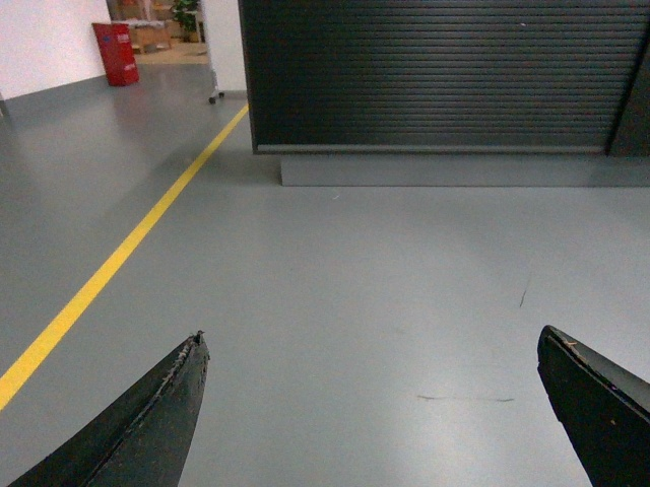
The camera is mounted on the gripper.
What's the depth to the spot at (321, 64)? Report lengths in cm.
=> 147.4cm.
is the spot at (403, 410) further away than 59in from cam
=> Nope.
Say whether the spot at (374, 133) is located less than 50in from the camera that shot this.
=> Nope.
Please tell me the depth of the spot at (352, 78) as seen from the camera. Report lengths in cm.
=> 149.3cm.
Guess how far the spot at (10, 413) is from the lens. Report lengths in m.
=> 0.769m.
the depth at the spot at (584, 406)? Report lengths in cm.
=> 8.3cm.
